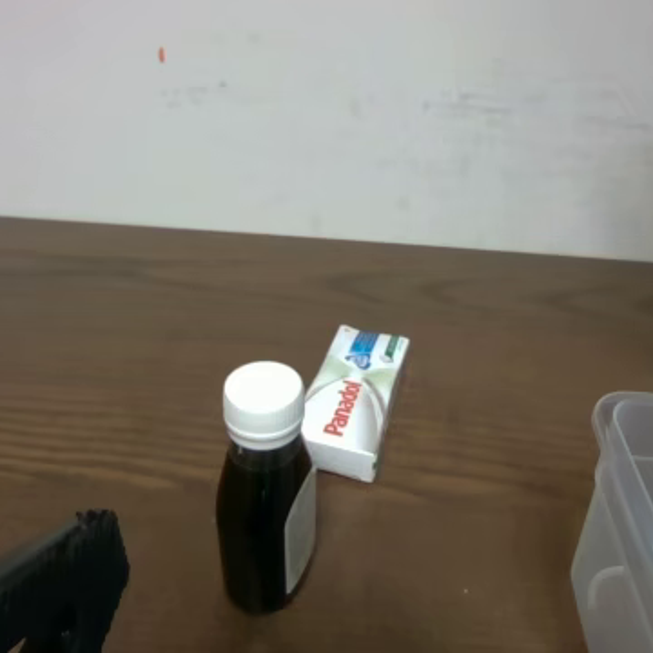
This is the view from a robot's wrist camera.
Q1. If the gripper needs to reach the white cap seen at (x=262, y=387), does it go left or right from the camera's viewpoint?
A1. left

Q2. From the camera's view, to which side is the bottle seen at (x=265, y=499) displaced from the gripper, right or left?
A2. left

